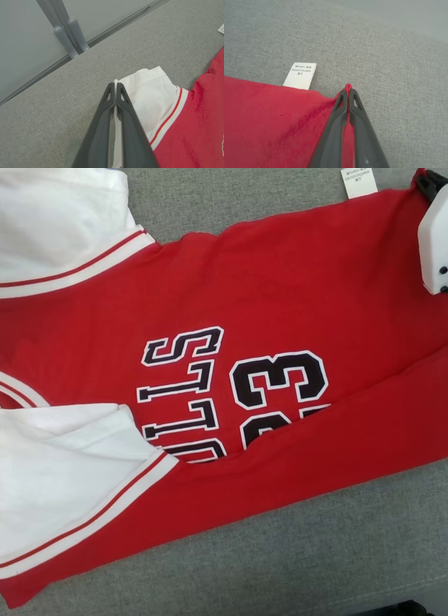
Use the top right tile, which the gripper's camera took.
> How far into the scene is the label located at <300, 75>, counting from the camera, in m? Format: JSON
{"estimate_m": 0.124}
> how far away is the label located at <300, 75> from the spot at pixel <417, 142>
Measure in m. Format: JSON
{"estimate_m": 0.152}
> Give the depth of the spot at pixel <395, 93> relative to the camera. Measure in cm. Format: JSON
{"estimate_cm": 14.0}
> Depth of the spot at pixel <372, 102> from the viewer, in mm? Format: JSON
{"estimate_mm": 132}
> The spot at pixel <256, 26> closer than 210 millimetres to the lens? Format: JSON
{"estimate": true}
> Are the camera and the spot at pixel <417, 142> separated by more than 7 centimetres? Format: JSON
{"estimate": true}
